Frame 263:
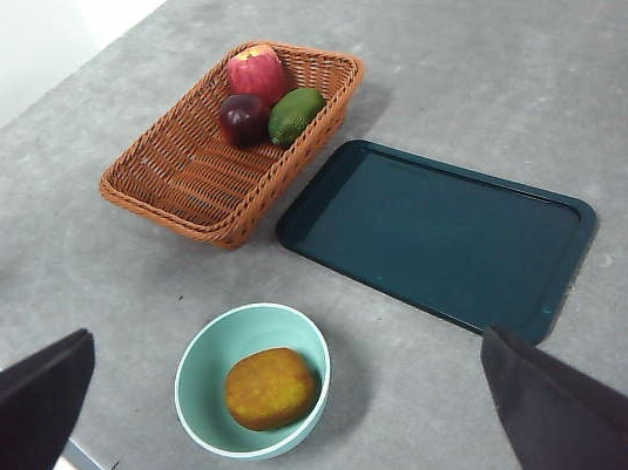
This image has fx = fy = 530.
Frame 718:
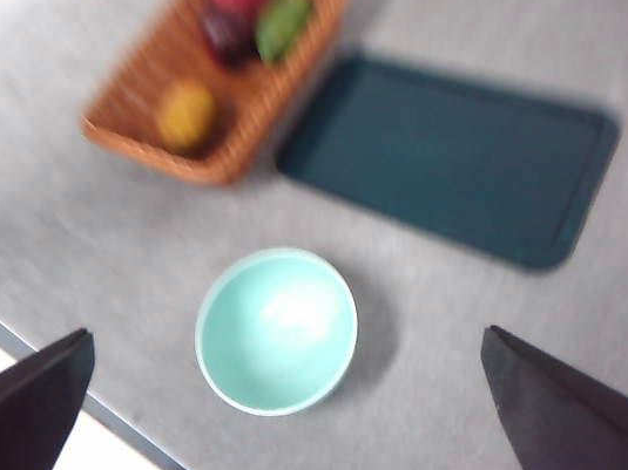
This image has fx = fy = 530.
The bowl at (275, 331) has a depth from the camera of 42.7 centimetres.
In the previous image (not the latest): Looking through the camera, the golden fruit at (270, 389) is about 39.7 centimetres away.
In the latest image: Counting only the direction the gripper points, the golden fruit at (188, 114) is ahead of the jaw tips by 40.5 centimetres.
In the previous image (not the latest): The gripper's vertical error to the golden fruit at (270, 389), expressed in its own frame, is 19.2 centimetres down.
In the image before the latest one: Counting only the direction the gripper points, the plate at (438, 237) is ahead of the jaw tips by 34.9 centimetres.
